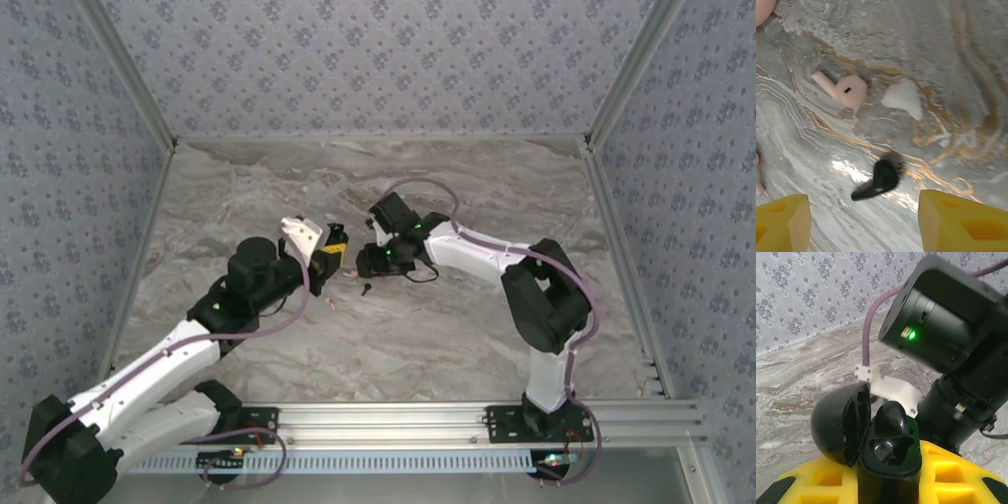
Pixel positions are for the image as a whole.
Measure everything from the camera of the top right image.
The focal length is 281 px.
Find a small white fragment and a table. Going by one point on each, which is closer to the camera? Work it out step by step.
Small white fragment: pixel (903, 98), depth ≈ 14.1 cm
Table: pixel (989, 12), depth ≈ 12.1 cm
Comparison: 12.1 < 14.1
Closer: table
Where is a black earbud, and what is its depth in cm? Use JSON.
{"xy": [877, 179], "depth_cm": 14.2}
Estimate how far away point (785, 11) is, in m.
0.163
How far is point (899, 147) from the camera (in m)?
0.145
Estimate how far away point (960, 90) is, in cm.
13.0
